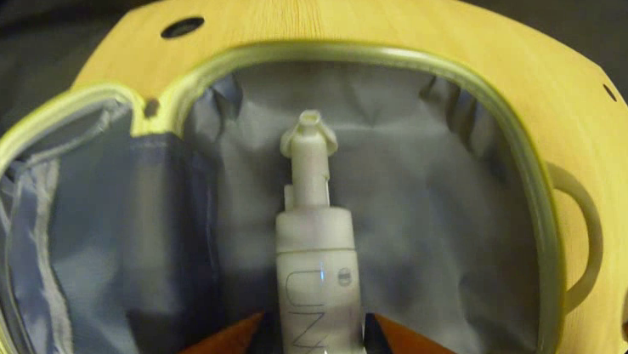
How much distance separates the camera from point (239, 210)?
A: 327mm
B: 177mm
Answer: B
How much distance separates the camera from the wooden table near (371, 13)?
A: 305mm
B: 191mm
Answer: A
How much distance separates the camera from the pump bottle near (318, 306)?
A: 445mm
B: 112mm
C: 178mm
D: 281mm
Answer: B
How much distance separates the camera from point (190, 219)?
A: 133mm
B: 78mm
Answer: A
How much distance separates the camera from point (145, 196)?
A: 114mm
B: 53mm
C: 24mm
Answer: A
